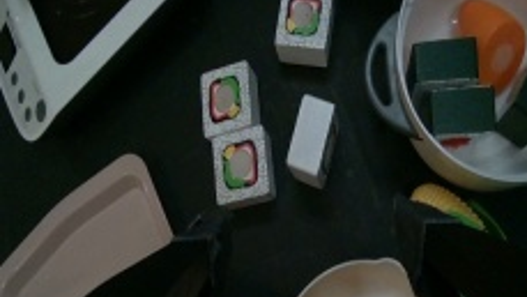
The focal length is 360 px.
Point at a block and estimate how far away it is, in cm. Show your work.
Location: (304, 17)
Endpoints: (278, 22), (329, 27)
Span in the image = √((329 − 278)² + (27 − 22)²) = 51 px
Real span ≈ 3.6 cm
Depth = focal length × real span ÷ span in the image = 360 × 3.6 ÷ 51 = 25.4 cm
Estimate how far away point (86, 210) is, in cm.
27.5
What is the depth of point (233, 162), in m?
0.244
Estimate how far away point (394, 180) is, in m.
0.244
